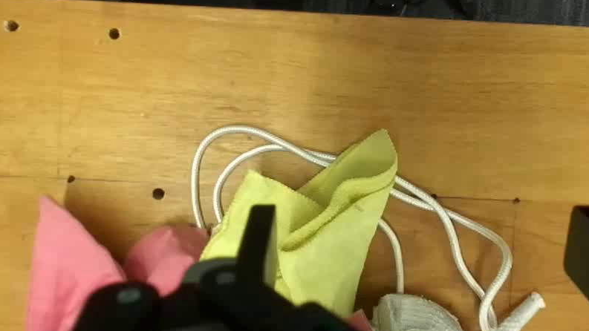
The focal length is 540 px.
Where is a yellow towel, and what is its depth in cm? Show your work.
Position in the image: (330, 213)
Edges: (240, 185), (375, 228)
Span in pixels = √((375 − 240)² + (228 − 185)²) = 142 px
True span ≈ 10.2 cm
Depth = focal length × true span ÷ span in pixels = 540 × 10.2 ÷ 142 = 38.8 cm
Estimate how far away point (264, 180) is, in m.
0.399
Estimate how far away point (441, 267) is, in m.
0.442
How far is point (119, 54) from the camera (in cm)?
43.4
